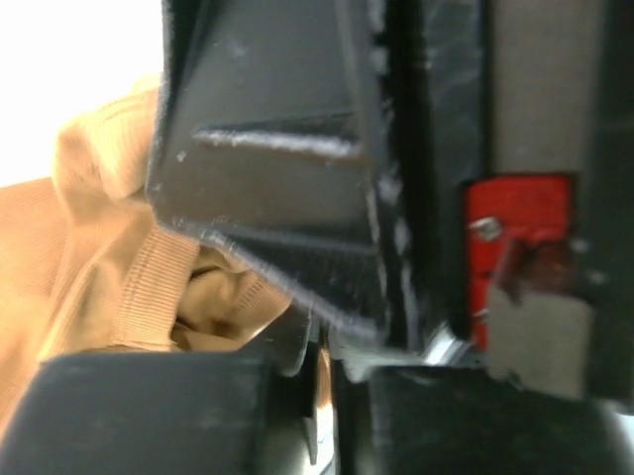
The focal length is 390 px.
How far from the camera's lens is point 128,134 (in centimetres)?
13.3

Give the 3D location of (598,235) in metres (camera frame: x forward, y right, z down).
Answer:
(0.031, 0.022, 0.000)

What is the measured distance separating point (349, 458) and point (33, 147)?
0.251 m

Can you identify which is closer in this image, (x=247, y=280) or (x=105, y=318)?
(x=105, y=318)

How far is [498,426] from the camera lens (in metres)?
0.030

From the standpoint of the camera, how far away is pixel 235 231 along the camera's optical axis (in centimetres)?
6.9

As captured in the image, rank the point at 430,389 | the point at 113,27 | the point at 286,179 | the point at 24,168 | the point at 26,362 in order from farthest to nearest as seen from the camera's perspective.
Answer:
the point at 113,27
the point at 24,168
the point at 26,362
the point at 286,179
the point at 430,389

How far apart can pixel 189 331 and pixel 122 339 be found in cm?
3.5

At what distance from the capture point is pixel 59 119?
0.219 meters

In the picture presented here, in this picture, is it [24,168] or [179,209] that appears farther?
[24,168]

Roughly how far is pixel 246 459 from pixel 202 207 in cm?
5.2

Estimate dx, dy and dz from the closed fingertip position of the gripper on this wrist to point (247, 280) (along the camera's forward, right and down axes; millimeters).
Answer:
(80, -45, 6)

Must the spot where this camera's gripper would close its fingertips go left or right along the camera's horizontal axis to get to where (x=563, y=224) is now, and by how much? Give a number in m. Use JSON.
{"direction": "right", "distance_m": 0.019}

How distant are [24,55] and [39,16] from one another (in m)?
0.037

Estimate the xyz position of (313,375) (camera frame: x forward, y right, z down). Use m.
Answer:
(0.068, -0.002, 0.024)

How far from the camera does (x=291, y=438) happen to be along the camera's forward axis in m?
0.057

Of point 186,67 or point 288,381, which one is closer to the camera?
point 288,381

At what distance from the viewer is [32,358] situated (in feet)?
0.558

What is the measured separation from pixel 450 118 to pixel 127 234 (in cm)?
18.5

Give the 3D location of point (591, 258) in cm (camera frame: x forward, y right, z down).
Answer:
(3.1, 2.2, 0.2)

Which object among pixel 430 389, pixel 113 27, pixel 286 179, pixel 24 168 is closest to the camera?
pixel 430 389

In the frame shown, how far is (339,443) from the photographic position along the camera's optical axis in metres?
0.063

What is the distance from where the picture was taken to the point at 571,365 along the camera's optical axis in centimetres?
3.4

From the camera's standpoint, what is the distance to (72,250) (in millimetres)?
179

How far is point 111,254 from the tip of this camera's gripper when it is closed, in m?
0.107

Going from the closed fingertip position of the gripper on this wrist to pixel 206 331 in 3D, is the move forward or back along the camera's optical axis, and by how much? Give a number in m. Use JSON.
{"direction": "forward", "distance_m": 0.067}

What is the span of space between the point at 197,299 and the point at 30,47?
0.177 metres
